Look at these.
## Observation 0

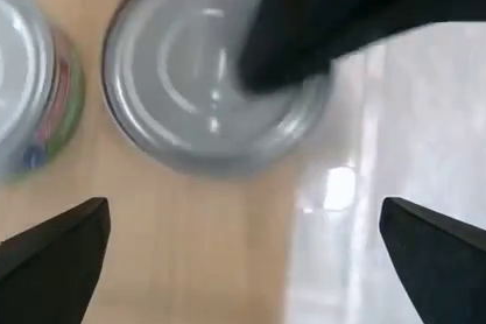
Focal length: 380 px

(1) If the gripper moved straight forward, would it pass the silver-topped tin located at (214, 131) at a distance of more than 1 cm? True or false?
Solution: True
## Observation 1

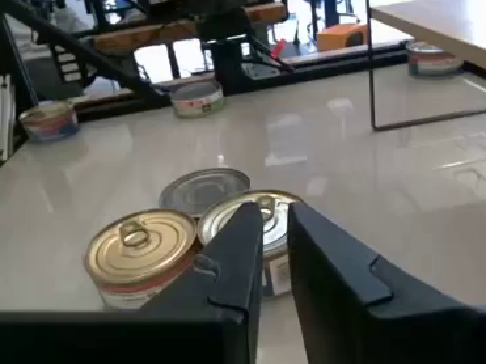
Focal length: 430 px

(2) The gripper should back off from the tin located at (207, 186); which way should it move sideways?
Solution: right
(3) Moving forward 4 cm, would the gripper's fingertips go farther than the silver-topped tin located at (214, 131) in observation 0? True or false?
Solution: True
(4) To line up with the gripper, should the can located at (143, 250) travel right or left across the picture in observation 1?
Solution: right
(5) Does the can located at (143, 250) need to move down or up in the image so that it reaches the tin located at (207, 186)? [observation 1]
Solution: up
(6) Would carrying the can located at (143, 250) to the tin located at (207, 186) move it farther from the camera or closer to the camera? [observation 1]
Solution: farther
